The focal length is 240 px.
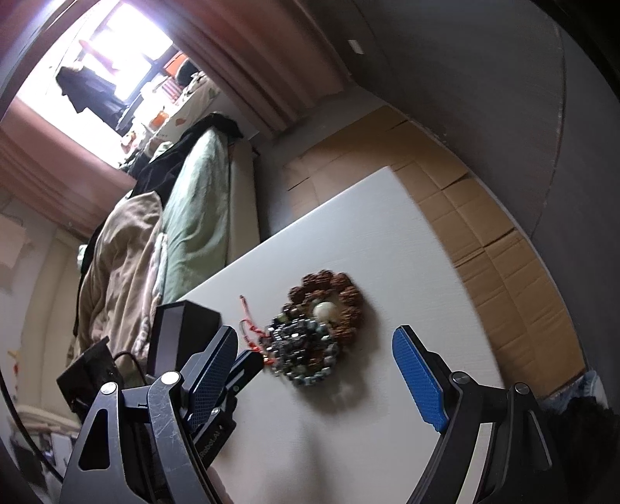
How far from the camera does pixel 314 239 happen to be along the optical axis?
0.273 metres

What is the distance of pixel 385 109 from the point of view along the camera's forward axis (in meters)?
1.003

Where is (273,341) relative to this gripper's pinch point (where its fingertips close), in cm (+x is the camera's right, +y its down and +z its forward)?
(-3.9, 3.5, 9.0)

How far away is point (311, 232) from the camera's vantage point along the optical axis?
0.279m

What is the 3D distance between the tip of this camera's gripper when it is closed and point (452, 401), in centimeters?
8.2

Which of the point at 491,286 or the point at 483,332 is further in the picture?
the point at 491,286

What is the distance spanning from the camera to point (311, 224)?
28.4 centimetres

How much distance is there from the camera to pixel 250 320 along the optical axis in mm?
279

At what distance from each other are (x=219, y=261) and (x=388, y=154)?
76.3cm

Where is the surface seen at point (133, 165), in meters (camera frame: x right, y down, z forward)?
(-1.430, -0.801, 1.368)

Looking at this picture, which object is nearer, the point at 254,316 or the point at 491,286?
the point at 254,316

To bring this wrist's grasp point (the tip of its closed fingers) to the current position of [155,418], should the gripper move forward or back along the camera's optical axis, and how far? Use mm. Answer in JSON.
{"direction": "back", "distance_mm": 81}

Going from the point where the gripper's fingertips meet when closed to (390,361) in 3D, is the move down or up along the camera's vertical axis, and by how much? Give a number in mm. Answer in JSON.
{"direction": "down", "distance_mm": 40}

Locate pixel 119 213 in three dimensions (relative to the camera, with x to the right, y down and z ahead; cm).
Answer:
(-62.8, -17.4, 57.3)

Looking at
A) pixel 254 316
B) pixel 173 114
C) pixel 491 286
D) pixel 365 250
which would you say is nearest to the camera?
pixel 365 250

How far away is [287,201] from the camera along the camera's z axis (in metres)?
1.092

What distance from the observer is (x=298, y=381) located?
0.195 m

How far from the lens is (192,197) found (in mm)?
659

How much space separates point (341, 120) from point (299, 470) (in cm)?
142.1

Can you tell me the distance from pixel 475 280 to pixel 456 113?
0.491 metres

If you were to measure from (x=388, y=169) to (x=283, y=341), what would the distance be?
21.5cm

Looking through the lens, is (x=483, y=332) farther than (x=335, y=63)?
No

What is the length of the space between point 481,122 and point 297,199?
2.686ft

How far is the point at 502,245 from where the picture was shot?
511 millimetres

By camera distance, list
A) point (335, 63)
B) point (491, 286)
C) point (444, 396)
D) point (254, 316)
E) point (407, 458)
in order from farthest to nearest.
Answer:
point (335, 63)
point (491, 286)
point (254, 316)
point (407, 458)
point (444, 396)

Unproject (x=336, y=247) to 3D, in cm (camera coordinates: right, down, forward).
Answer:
(2.5, -2.1, 25.0)

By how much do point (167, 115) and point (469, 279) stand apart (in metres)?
2.177
